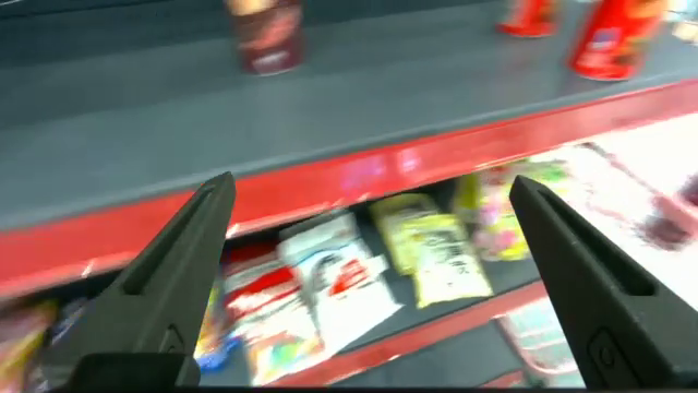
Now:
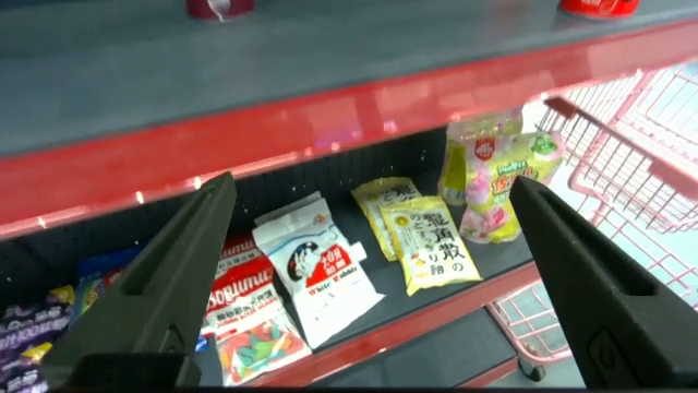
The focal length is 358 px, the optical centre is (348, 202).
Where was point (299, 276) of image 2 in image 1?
[321, 286]
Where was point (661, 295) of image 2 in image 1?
on the gripper
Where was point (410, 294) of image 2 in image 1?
[422, 307]
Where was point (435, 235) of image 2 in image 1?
[448, 252]
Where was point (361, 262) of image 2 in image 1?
[379, 275]
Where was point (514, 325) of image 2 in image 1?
[521, 338]
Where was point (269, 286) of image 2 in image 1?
[294, 295]
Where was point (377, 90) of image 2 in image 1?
[403, 149]
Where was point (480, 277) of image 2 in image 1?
[489, 293]
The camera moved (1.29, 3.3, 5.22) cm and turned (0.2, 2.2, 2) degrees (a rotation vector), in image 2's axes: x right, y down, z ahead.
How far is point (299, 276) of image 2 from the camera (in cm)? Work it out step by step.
In image 1: (321, 286)
Lens distortion: small
Corrected for the turn = (321, 286) rotated by (-0.2, -2.2, -2) degrees = (310, 289)
Disparity in y = 289 - 276 = 13 px
Pixels from centre = 289 - 202 = 87 px
Depth = (focal length * move down - pixels from centre * move ahead) / disparity = (358 * 3.3 - 87 * 5.22) / 13 = (1181.4 - 454.14) / 13 = 727.26 / 13 = 55.9 cm
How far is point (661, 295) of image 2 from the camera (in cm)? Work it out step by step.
In image 1: it moves with the camera, so can't triangulate
Depth by eye: about 7.8 cm
